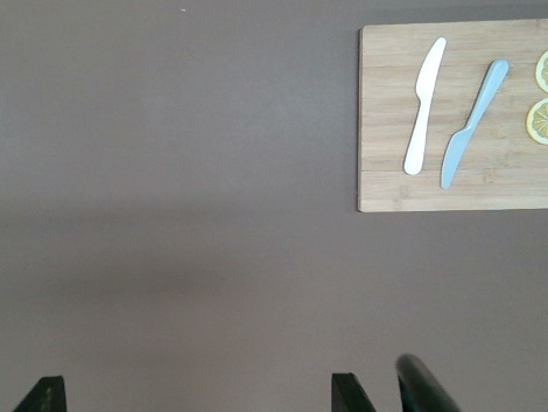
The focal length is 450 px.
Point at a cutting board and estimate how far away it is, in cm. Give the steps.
Pixel: (508, 170)
Edges: (478, 21), (478, 209)
Size in pixels = 209 - 21 = 188 px
Actual size ≈ 23.7 cm
Depth = focal length * actual size / size in pixels = 450 * 23.7 / 188 = 56.7 cm
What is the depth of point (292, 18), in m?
0.582
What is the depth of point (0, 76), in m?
0.606
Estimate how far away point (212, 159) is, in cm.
61.2
